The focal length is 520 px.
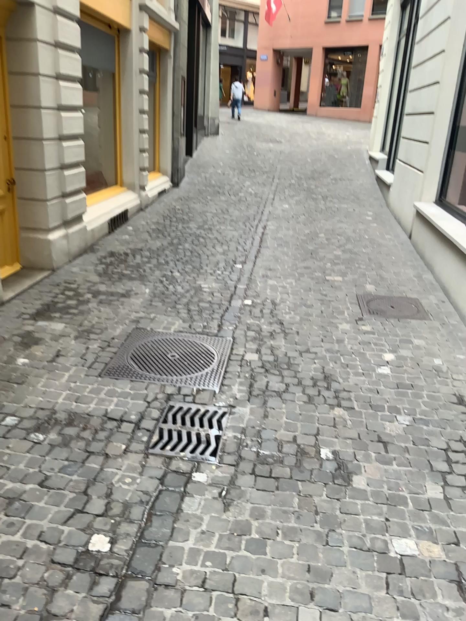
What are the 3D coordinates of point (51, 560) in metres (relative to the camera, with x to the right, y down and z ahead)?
(-0.70, 0.99, 2.01)

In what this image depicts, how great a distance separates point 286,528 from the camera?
7.34ft

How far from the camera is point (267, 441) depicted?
287cm

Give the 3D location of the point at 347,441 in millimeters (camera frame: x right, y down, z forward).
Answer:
(639, 766, 2879)

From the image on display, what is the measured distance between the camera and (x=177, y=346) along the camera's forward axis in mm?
3936

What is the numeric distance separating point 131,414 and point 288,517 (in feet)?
3.86

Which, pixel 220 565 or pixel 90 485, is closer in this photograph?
pixel 220 565

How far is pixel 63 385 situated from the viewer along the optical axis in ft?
10.9

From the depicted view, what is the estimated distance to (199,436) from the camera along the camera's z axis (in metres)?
2.89

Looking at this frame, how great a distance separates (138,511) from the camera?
2291 mm

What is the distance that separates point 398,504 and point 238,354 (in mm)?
1729

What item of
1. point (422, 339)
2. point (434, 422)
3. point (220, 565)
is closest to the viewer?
point (220, 565)

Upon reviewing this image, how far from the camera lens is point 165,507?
7.68 ft

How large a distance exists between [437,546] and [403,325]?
2.55 meters

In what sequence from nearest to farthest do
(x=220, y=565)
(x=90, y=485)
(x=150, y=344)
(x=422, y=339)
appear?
1. (x=220, y=565)
2. (x=90, y=485)
3. (x=150, y=344)
4. (x=422, y=339)

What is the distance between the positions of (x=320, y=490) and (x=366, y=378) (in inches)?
49.1

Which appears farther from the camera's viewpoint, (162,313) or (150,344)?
(162,313)

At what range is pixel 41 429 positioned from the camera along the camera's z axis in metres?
2.84

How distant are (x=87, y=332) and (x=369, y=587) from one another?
282cm

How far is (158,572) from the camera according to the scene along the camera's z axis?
1.97m

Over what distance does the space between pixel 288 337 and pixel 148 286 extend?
1525 mm

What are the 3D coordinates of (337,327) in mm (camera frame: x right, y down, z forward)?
(888, 201, 4367)
